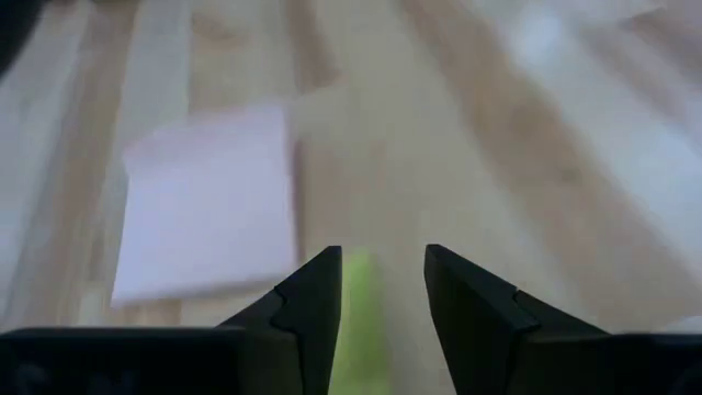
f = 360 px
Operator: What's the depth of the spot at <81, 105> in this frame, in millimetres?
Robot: 219 mm or so.
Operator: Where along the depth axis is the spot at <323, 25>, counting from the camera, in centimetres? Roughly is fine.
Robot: 22 cm from the camera.
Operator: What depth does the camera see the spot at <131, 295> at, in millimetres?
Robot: Around 135 mm.
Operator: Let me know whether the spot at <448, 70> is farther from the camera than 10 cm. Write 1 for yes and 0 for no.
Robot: 1
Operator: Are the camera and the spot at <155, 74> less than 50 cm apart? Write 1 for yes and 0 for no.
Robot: 1
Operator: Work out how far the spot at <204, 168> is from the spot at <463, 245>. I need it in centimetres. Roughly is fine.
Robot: ~11 cm
